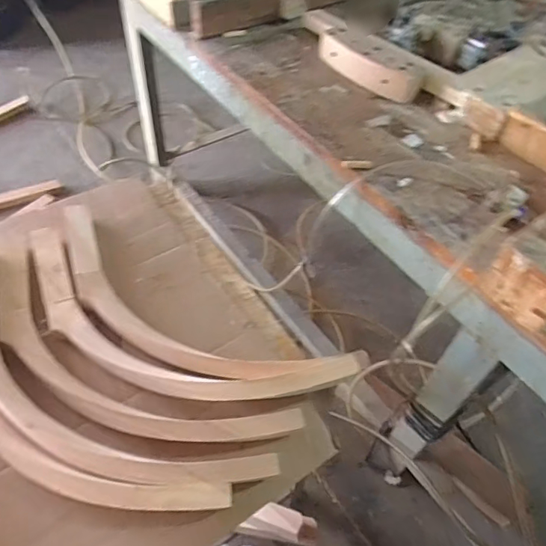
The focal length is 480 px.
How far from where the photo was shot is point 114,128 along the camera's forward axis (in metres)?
2.345

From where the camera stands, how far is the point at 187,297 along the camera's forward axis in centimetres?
88.2

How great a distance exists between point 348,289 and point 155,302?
3.426 ft

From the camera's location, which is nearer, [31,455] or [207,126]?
[31,455]

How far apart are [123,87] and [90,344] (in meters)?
2.235

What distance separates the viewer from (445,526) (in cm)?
127.0

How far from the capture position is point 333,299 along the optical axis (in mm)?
1814

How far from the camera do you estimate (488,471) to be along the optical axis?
4.227ft

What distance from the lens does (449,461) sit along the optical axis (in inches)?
51.10

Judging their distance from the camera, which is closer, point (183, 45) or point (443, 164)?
point (443, 164)

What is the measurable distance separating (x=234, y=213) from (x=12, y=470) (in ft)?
4.662

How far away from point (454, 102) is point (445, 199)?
0.299m

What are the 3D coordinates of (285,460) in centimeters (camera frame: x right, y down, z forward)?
(1.8, 27.6, 70.7)

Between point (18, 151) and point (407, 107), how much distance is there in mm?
1918

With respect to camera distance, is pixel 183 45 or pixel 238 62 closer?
pixel 238 62

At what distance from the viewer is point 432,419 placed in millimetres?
1044

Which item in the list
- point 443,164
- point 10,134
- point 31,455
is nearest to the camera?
point 31,455

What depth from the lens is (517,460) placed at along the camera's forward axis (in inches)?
53.64

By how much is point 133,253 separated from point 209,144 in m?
1.476

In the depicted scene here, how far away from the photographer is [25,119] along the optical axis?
2494mm

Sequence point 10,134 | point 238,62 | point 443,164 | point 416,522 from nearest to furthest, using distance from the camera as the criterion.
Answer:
1. point 443,164
2. point 238,62
3. point 416,522
4. point 10,134

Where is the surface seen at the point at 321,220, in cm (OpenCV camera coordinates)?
(18.2, -19.6, 178.7)

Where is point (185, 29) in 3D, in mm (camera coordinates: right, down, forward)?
(-229, -640, 1263)
